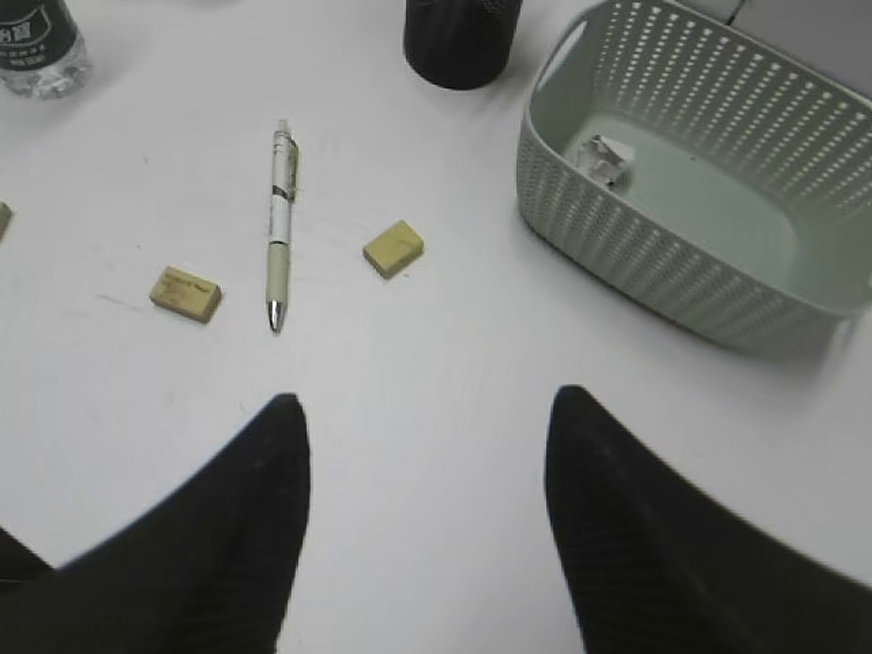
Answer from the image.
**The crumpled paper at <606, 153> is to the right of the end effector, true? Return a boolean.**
True

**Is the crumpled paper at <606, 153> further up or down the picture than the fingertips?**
Up

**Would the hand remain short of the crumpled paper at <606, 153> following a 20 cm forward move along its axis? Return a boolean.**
True

